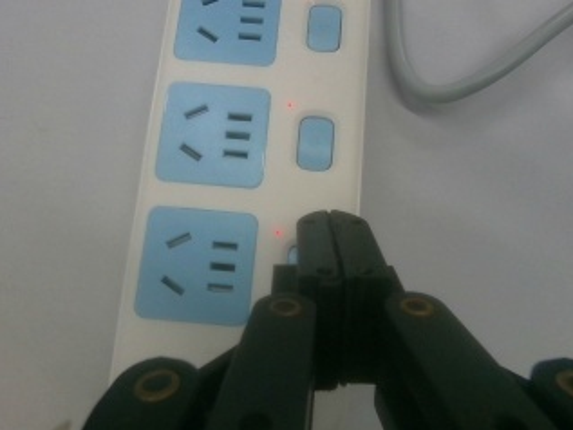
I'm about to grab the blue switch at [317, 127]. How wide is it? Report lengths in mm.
Maybe 11 mm.
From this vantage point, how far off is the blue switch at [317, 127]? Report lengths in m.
0.128 m or so.
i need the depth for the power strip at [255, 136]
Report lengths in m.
Maybe 0.127 m.
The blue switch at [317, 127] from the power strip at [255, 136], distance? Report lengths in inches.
0.8 in or so.
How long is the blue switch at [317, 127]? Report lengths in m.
Estimated 0.018 m.
